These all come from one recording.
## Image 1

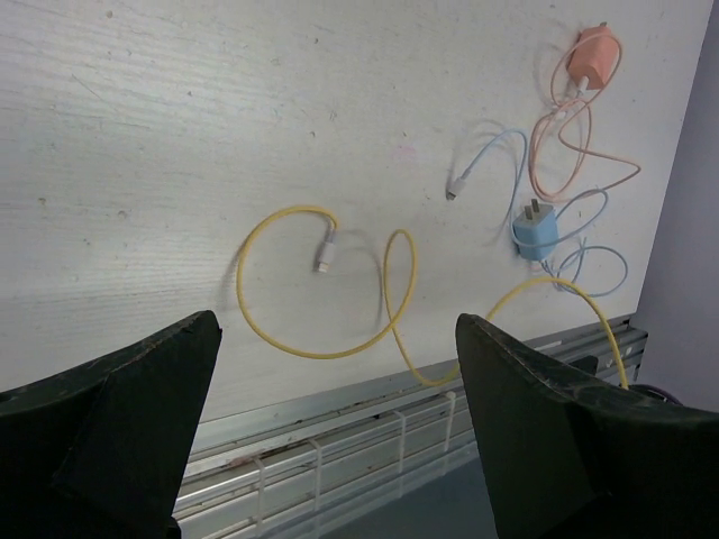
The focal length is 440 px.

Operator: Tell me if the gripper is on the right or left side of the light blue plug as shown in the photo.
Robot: left
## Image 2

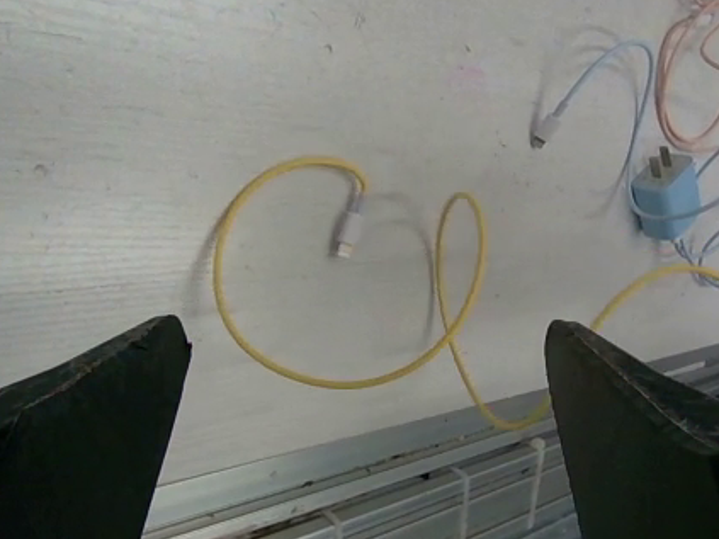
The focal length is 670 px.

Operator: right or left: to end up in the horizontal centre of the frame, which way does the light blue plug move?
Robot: left
